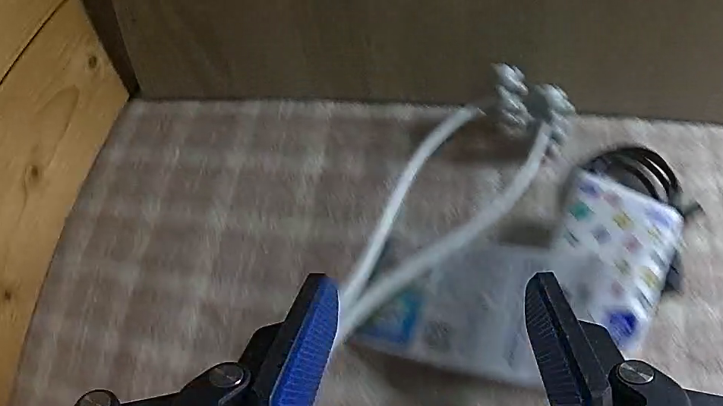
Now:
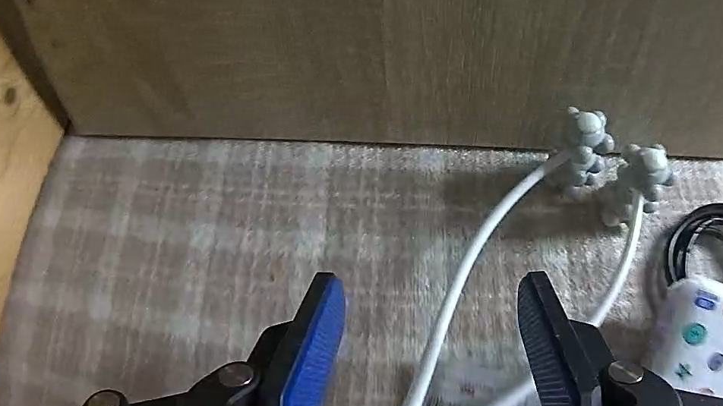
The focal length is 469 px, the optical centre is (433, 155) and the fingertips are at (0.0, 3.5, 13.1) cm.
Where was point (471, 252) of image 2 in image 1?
[415, 162]
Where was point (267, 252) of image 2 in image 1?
[282, 169]
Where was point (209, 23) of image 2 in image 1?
[251, 12]
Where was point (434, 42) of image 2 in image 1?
[401, 23]
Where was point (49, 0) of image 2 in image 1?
out of view
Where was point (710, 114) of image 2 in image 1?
[613, 74]
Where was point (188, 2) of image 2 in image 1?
out of view
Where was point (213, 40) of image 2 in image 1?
[252, 24]
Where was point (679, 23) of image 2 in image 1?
[572, 2]
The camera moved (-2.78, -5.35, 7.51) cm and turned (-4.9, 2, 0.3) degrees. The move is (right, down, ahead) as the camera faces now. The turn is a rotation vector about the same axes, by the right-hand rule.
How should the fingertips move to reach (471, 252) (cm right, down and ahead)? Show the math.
Match in image 1: (415, 162)
Lens distortion: small
Without the rotation = (415, 162) rotated by (4.9, -2, -0.3) degrees = (398, 122)
Parallax in y = 122 - 252 = -130 px
Pixels from centre = 122 - 155 = -33 px
Depth = (focal length × move down - pixels from centre × move ahead) / parallax = (469 × (-5.35) - (-33) × 7.51) / (-130) = (-2509.15 - (-247.83)) / (-130) = -2261.32 / (-130) = 17.4 cm
Right of the camera = (x - centre x) × depth / focal length = (471 - 433) × 17.4 / 469 = 1.4 cm
Down from the camera = (y - centre y) × depth / focal length = (252 - 155) × 17.4 / 469 = 3.6 cm
Offset = (right, down, depth) - fingertips = (1.4, 3.6, 17.4) - (0.0, 3.5, 13.1) = (1.4, 0.1, 4.3) cm
Between the fingers? no
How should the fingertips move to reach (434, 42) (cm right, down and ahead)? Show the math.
Match in image 1: (401, 23)
Lens distortion: small
Without the rotation = (401, 23) rotated by (4.9, -2, -0.3) degrees = (383, -22)
Parallax in y = -22 - 42 = -64 px
Pixels from centre = -22 - 155 = -177 px
Depth = (focal length × move down - pixels from centre × move ahead) / parallax = (469 × (-5.35) - (-177) × 7.51) / (-64) = (-2509.15 - (-1329.27)) / (-64) = -1179.88 / (-64) = 18.4 cm
Right of the camera ≈ 0.0 cm
Down from the camera ≈ -4.6 cm
Offset = (right, down, depth) - fingertips = (0.0, -4.6, 18.4) - (0.0, 3.5, 13.1) = (0.0, -8.1, 5.3) cm
Between the fingers? no
